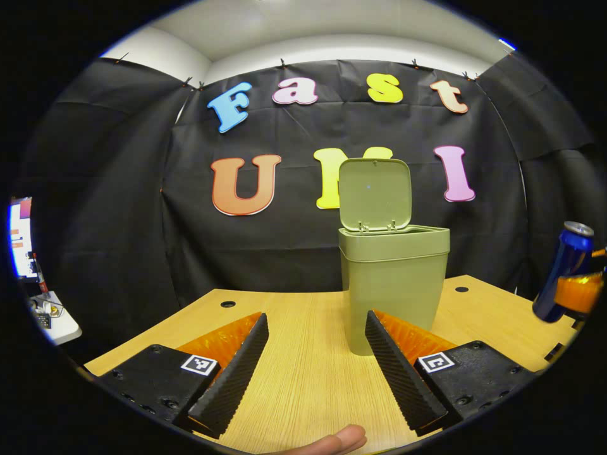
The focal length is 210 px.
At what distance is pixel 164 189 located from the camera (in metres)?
0.733

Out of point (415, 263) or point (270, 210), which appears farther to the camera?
point (270, 210)

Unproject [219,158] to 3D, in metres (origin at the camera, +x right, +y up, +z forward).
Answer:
(-0.371, 0.341, 0.781)

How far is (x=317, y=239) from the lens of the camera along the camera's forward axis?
76.4 cm

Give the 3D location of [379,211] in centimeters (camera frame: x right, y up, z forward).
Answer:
(17.6, 4.4, 44.8)

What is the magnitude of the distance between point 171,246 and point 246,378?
0.848 meters

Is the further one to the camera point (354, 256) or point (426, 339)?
point (354, 256)

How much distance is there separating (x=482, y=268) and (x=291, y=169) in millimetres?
1014

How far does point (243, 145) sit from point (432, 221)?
2.858ft

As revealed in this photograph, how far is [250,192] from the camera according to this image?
788mm

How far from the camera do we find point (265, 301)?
2.102 feet

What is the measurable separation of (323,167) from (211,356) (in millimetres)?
806

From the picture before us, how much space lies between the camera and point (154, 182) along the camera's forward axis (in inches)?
26.87

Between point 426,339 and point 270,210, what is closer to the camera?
point 426,339

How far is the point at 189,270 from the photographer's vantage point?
2.531 ft

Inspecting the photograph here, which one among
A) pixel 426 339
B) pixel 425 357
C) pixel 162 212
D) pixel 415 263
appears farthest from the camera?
pixel 162 212

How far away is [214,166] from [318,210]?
0.500 meters

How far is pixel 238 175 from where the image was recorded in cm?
78.5

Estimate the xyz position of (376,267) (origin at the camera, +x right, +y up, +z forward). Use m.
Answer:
(0.110, -0.069, 0.285)

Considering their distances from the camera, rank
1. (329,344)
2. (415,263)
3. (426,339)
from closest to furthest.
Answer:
(426,339) → (415,263) → (329,344)

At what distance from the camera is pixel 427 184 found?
695 mm

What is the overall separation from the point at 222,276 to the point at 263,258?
8.18 inches

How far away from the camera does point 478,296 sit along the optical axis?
44.4 centimetres
